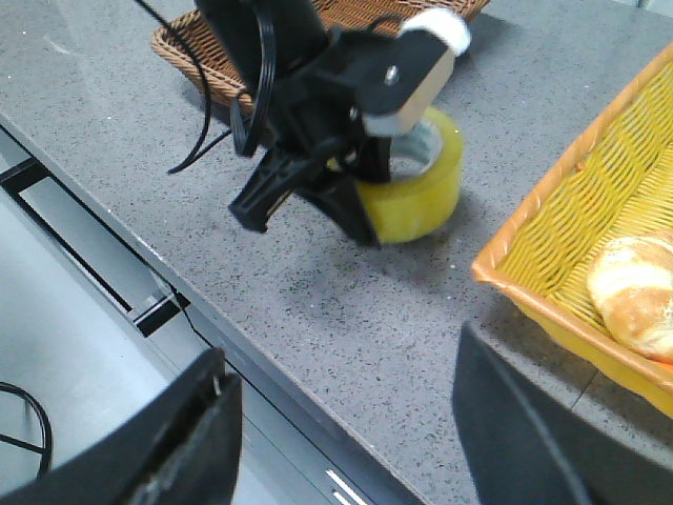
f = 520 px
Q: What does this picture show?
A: A black robotic gripper holds a yellow roll of tape over a speckled grey countertop, with a brown woven basket behind it and a yellow-lined basket containing bread on the right.
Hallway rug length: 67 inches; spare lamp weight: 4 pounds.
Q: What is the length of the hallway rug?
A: 67 inches
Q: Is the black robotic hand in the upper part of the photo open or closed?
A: It is closed around an object.
Q: lateral offset of the tape seen at column 423, row 194 from the gripper fingers?
A: Right: 2.2 inches
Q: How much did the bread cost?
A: The photo can't tell us its price.
Q: Is the bread roll seen at column 636, row 289 on the left or right of the gripper as seen in the photo?
A: Right
